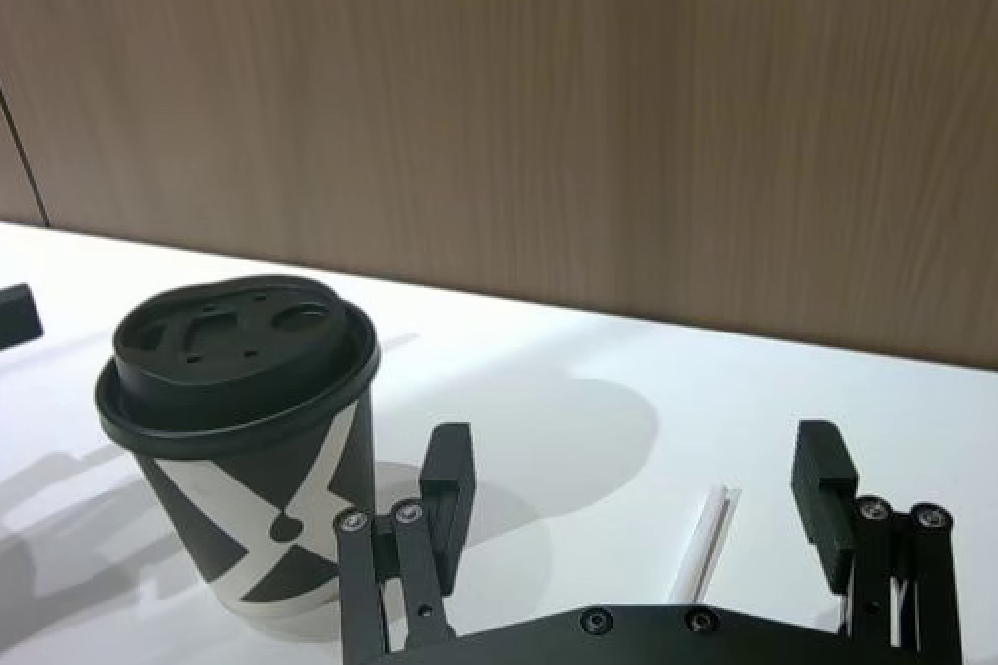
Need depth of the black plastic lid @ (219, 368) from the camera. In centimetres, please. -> About 23.7 centimetres.
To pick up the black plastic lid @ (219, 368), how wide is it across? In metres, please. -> About 0.089 metres.
